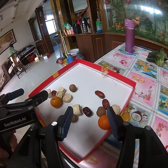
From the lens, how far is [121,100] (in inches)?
7.99

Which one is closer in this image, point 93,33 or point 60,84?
point 60,84

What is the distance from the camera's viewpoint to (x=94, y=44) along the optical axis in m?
1.366

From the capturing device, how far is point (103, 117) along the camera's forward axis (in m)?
0.153

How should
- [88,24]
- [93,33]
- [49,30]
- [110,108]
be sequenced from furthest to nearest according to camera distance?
[49,30] → [88,24] → [93,33] → [110,108]

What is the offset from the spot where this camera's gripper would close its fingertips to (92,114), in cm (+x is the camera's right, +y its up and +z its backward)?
(0.9, -3.5, -5.9)

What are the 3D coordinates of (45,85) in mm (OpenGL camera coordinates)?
(-145, -5, -278)

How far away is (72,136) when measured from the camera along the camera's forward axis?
15.5 centimetres

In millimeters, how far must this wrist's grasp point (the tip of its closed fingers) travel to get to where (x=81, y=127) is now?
74

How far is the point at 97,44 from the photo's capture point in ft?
4.420

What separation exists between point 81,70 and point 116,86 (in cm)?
15.6

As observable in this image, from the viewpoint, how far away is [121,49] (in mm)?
455

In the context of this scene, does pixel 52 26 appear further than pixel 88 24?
Yes

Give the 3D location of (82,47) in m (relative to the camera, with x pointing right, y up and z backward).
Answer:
(-0.042, 0.781, -1.555)

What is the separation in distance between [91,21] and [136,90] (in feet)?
4.944

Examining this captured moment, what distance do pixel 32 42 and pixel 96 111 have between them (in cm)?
523.7

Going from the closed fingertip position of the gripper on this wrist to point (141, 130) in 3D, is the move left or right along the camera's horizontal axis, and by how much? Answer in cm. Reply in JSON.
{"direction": "right", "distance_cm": 4.9}

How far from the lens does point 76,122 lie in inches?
7.01

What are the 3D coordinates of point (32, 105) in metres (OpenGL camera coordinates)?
(-0.065, -0.026, -0.081)

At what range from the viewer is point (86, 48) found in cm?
151.8

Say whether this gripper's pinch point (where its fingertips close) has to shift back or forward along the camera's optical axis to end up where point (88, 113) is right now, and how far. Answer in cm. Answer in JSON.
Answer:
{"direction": "forward", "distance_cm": 5.1}

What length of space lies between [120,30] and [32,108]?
1.469m

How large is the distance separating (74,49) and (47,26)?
12.945 ft

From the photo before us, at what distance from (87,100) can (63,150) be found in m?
0.144

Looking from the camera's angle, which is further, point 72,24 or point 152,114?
point 72,24

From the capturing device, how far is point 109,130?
5.46 inches

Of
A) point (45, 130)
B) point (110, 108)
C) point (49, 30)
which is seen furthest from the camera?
point (49, 30)
